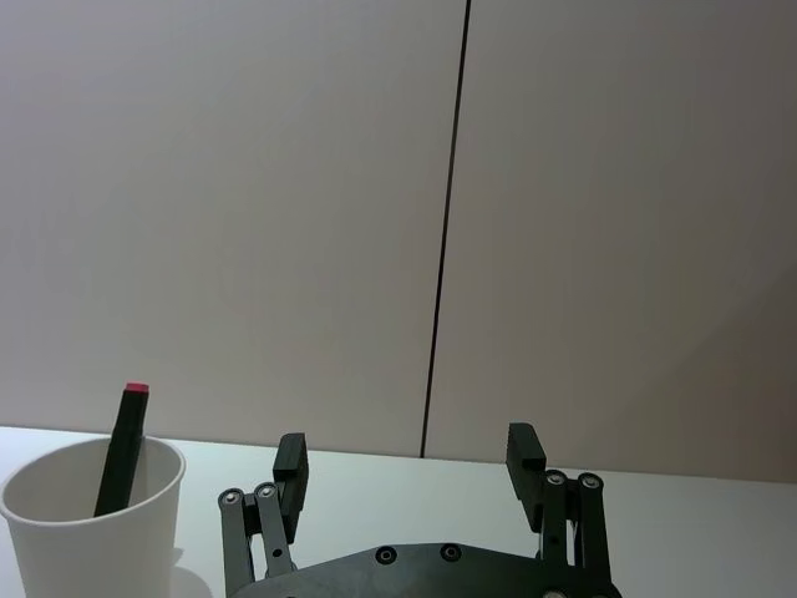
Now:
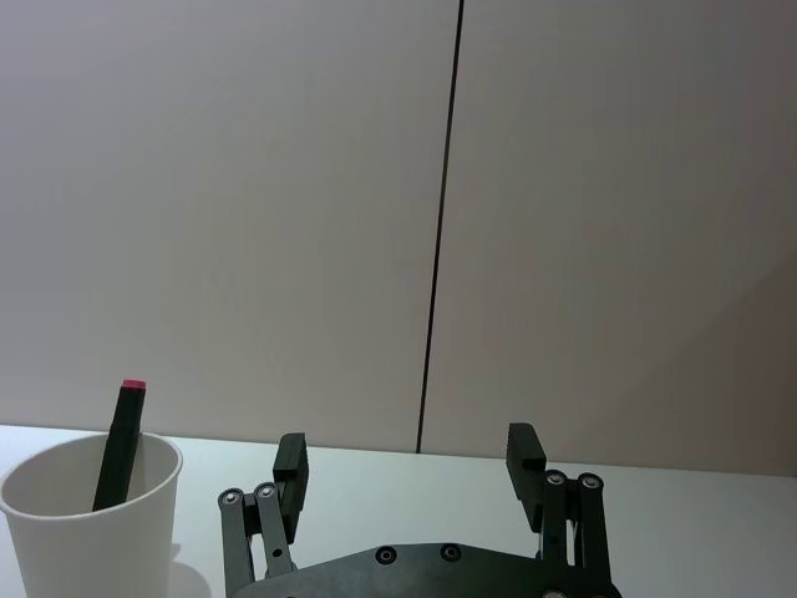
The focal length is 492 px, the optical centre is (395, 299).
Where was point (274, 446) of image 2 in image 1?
[275, 448]
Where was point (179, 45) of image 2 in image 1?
[184, 47]
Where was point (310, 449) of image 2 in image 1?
[313, 451]
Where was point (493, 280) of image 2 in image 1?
[498, 284]
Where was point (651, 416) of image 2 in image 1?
[657, 421]
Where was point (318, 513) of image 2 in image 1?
[320, 516]
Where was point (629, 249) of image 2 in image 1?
[635, 253]
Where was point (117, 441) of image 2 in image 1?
[120, 445]
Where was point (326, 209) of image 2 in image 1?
[331, 212]
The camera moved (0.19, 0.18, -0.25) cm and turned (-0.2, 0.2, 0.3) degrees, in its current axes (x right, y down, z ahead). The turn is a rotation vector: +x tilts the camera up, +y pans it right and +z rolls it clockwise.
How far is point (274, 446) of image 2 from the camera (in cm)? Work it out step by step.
Same point in image 1: (275, 448)
Lens distortion: small
Corrected for the turn = (275, 448) rotated by (0.2, -0.2, -0.3) degrees = (274, 447)
Shift in y = 447 - 446 = 1 px, too small to triangulate
Estimated depth ≈ 51.6 cm
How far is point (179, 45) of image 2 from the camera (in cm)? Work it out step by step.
Same point in image 1: (184, 47)
Lens distortion: small
Corrected for the turn = (184, 47) rotated by (0.2, -0.2, -0.3) degrees = (180, 46)
Shift in x = 180 - 179 = 1 px, too small to triangulate
Estimated depth ≈ 43.7 cm
